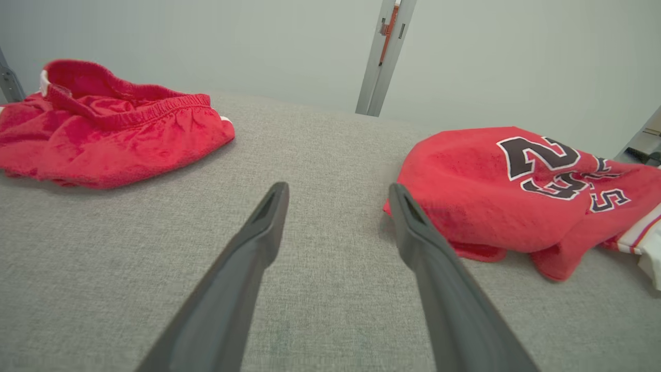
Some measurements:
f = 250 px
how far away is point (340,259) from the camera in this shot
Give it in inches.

Close to 7.7 in.

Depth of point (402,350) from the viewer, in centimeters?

15.8 cm.

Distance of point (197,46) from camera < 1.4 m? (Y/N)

Y

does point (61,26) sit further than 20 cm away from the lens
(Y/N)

Y

